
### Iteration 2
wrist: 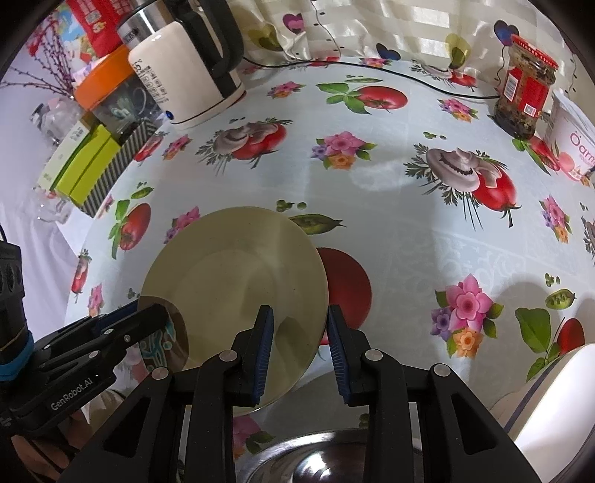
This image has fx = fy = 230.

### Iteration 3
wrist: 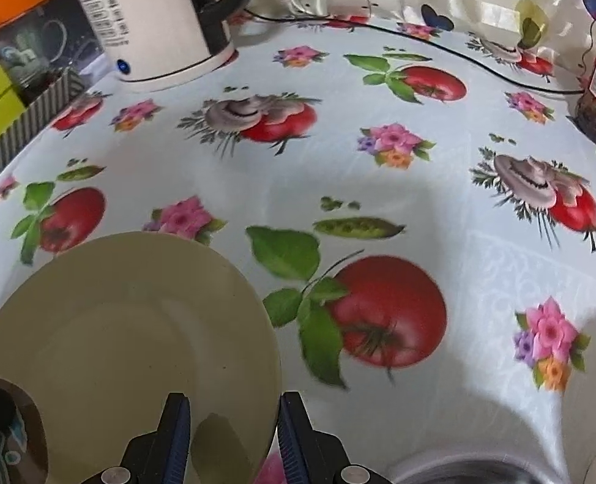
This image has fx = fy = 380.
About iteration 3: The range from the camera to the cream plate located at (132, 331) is 14.2 cm.
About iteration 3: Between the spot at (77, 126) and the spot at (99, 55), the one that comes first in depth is the spot at (77, 126).
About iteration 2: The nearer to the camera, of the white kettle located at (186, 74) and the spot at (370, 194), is the spot at (370, 194).
